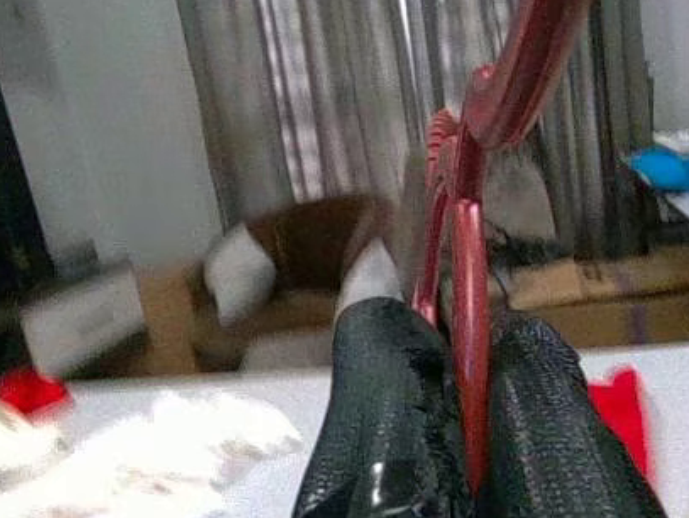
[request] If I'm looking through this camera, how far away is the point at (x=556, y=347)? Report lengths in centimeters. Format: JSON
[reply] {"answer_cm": 7.8}
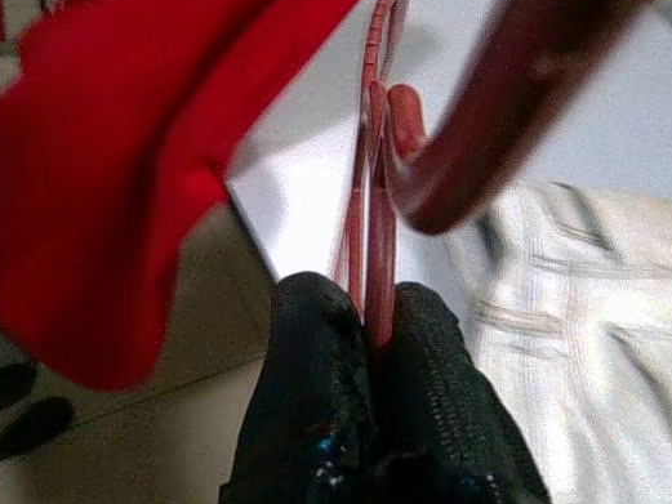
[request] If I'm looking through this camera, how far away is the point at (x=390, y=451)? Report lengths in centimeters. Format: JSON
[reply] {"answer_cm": 6.3}
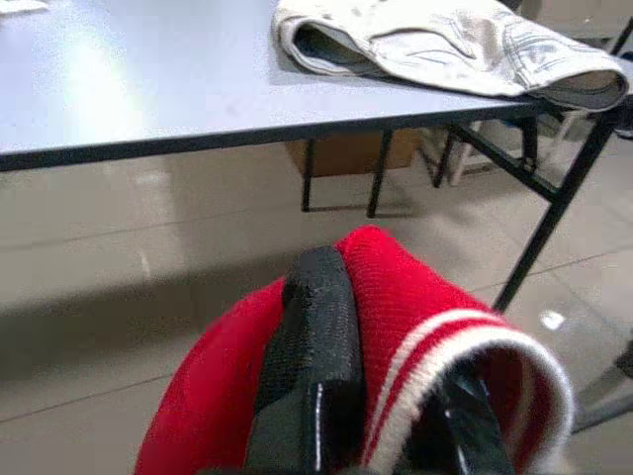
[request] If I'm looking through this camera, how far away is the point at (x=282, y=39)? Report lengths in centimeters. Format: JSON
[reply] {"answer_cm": 46.5}
